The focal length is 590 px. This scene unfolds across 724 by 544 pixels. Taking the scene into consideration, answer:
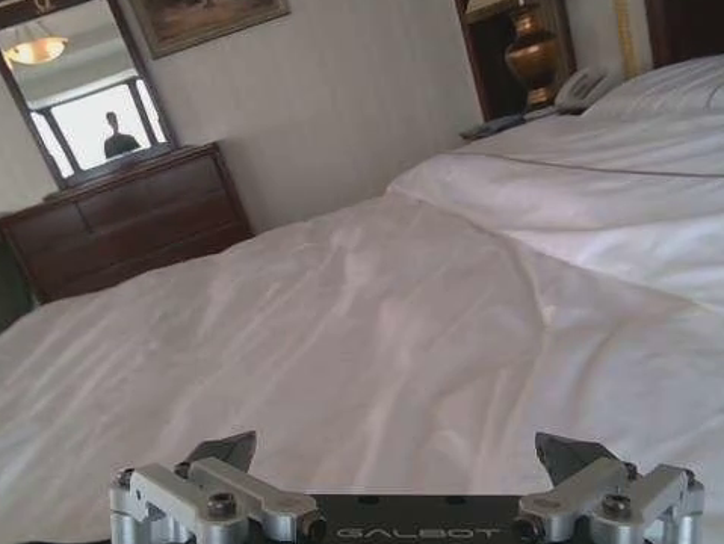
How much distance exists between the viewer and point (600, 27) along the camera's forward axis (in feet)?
7.335

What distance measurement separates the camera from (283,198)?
3.570 meters

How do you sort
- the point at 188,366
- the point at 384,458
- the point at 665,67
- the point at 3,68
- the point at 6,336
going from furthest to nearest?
the point at 3,68, the point at 665,67, the point at 6,336, the point at 188,366, the point at 384,458

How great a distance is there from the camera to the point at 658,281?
0.641m

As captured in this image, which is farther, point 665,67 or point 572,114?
point 572,114

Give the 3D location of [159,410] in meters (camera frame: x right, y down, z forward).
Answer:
(-0.258, 0.177, 0.746)

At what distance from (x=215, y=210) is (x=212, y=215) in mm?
28

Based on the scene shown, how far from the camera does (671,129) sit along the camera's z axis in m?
0.953

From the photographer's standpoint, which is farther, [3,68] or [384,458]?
[3,68]

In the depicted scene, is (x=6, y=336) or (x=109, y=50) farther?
(x=109, y=50)

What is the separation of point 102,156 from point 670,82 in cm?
285.3

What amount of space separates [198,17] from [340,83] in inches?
32.96

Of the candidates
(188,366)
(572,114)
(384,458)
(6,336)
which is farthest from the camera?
(572,114)

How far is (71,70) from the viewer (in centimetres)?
317.7

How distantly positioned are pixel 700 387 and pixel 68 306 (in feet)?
4.909

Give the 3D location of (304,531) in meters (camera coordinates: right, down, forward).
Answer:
(-0.012, 0.052, 0.116)

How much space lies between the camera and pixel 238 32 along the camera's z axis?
3.320 metres

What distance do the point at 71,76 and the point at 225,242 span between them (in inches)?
47.53

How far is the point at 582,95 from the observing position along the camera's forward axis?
6.685 feet

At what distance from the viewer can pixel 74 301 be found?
1583 mm

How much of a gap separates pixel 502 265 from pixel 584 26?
1887mm

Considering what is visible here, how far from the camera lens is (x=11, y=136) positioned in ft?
10.574

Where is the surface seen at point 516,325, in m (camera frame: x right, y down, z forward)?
(0.173, 0.061, 0.659)
